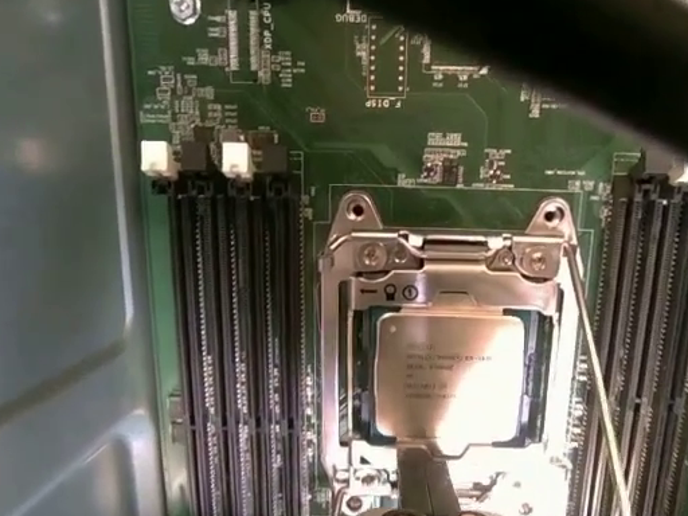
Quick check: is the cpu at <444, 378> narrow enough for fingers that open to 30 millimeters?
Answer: No.
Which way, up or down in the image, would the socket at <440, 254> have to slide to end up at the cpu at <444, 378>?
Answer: Down.
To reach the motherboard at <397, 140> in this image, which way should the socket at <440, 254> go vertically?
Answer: Up.
